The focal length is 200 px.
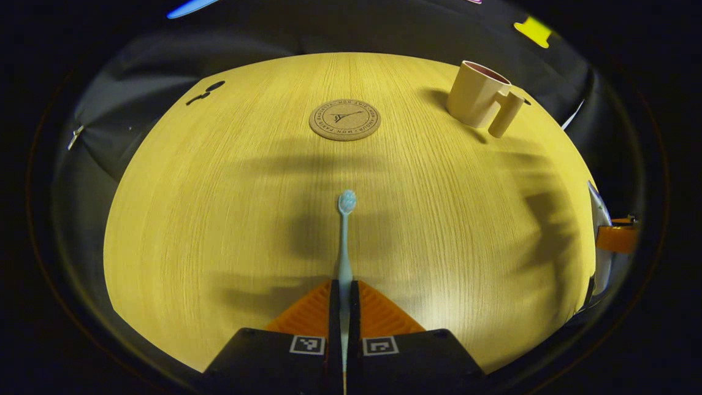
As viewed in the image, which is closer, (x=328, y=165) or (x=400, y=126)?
(x=328, y=165)

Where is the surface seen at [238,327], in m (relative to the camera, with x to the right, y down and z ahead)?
(-0.098, 0.128, 0.113)

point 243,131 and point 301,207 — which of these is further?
point 243,131

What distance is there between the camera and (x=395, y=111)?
0.242 m

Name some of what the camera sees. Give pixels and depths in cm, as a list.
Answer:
- toothbrush [345, 233]: 15.3 cm

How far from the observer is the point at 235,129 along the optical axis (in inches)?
8.85

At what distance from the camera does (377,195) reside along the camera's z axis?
0.179 meters

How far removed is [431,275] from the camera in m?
0.143

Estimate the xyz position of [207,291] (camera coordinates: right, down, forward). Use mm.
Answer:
(-133, 98, 126)

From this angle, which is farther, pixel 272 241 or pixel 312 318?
pixel 272 241

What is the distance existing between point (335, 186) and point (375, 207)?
0.143ft

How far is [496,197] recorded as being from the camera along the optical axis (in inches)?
7.05

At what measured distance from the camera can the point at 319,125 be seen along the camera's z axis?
0.733ft

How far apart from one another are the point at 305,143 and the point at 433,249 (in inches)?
7.06

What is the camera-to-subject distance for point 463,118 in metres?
0.223

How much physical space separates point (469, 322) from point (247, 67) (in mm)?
680

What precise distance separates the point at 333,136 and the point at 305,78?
19.9cm

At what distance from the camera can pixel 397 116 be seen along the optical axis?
0.776ft
